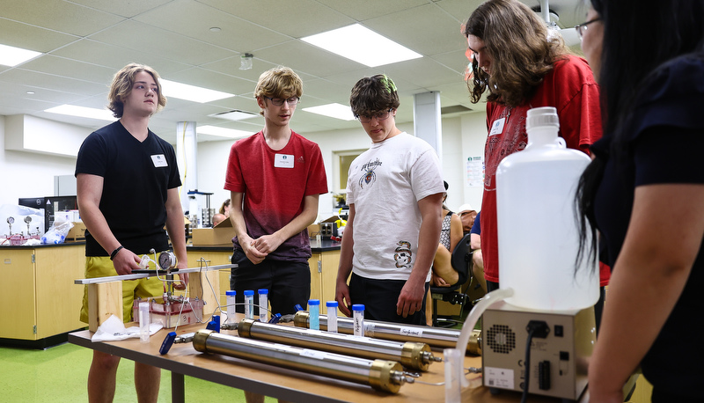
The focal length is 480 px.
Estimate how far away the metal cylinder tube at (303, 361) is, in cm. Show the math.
Opposite edges: (193, 334), (411, 381)
Physical span ≈ 38.9 cm
Span in pixels = √((411 - 193)² + (381 - 334)²) = 223 px
Depth = focal length · physical span / span in pixels = 480 · 38.9 / 223 = 83.7 cm
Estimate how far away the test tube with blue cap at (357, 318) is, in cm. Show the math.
Opposite edges: (358, 304), (358, 336)
Physical span ≈ 7.1 cm
Span in pixels = 336 - 304 = 32 px
Depth = focal length · physical span / span in pixels = 480 · 7.1 / 32 = 106.5 cm
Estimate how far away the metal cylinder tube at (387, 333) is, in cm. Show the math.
Opposite edges: (294, 321), (481, 342)
Physical span ≈ 39.8 cm
Span in pixels = √((481 - 294)² + (342 - 321)²) = 188 px
Depth = focal length · physical span / span in pixels = 480 · 39.8 / 188 = 101.6 cm
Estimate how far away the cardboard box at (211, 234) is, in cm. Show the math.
Opposite edges: (191, 233), (235, 233)
Physical span ≈ 30.2 cm
Span in pixels = 235 - 191 = 44 px
Depth = focal length · physical span / span in pixels = 480 · 30.2 / 44 = 329.5 cm
